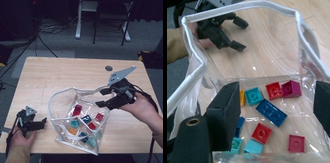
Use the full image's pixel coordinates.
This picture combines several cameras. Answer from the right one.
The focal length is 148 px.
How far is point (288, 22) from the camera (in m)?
0.44
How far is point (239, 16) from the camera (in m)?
0.46
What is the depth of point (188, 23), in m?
0.21
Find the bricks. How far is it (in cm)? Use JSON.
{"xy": [271, 112], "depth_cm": 32.1}
